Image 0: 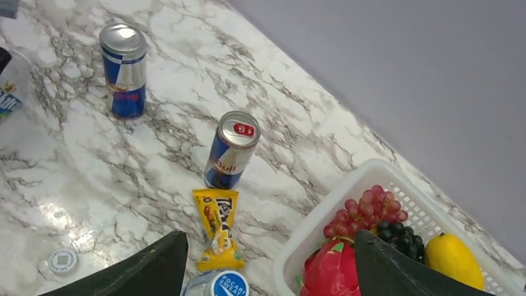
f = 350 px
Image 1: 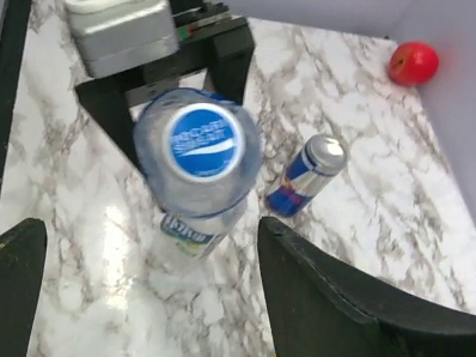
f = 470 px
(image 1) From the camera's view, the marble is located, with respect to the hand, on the left.
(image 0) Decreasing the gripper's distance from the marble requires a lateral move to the left.
